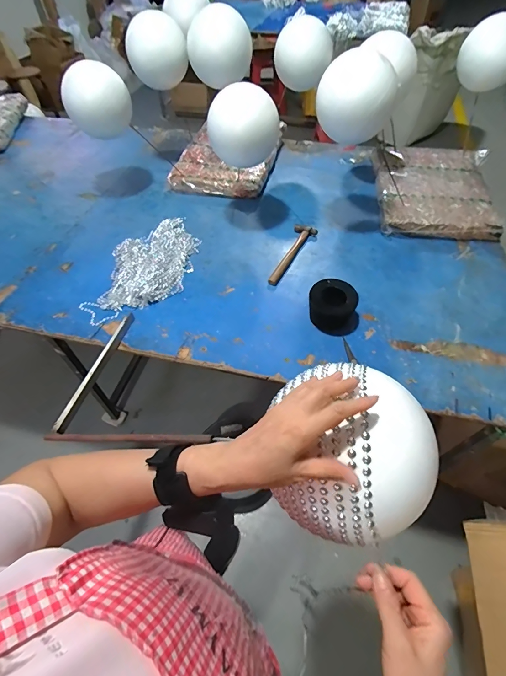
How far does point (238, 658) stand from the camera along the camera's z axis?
0.927 feet

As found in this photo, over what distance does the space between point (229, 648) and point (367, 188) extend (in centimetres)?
136.5

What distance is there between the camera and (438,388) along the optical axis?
0.755 meters

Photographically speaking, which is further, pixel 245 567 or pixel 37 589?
pixel 245 567

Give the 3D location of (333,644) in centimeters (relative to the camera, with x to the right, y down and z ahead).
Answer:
(24.5, 92.8, 102.0)

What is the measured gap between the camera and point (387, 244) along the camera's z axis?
1066 millimetres

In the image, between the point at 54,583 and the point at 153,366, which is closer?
the point at 54,583

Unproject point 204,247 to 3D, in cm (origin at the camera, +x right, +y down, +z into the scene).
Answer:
(-15.8, -29.2, 108.9)

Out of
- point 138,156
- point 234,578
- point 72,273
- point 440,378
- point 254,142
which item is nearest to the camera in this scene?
point 440,378

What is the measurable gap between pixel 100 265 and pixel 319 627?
1.329 metres

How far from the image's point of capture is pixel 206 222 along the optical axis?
117.6cm

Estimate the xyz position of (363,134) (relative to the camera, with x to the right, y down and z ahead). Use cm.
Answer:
(30.0, -55.1, 91.0)

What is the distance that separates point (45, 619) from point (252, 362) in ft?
2.012

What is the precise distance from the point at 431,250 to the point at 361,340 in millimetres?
447

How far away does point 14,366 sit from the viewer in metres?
1.864

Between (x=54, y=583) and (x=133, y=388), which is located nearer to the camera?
(x=54, y=583)

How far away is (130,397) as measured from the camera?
5.119ft

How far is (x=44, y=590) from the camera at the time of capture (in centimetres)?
20.4

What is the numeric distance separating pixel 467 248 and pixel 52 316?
4.093 feet

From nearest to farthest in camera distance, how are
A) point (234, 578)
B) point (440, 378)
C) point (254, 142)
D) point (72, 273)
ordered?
point (440, 378)
point (254, 142)
point (72, 273)
point (234, 578)

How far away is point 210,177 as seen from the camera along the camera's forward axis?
126.7 centimetres

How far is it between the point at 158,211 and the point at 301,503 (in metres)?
1.147

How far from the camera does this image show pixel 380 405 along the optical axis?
33.2 centimetres
